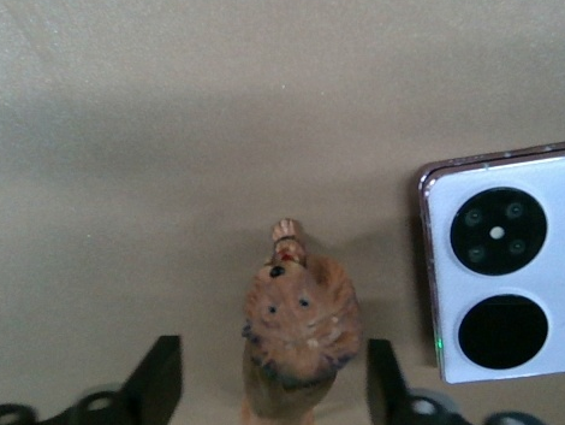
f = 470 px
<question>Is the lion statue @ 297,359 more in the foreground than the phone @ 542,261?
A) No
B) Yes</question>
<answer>B)</answer>
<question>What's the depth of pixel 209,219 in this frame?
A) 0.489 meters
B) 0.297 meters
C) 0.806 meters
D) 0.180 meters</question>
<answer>D)</answer>
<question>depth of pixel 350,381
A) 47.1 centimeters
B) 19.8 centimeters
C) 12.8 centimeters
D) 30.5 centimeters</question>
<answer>B)</answer>
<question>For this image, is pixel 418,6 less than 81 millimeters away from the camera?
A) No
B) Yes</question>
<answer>A)</answer>
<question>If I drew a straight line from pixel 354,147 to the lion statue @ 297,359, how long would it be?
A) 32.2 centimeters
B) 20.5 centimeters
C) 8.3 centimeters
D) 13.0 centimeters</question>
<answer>C)</answer>
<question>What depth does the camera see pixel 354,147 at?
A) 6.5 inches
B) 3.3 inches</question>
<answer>A)</answer>
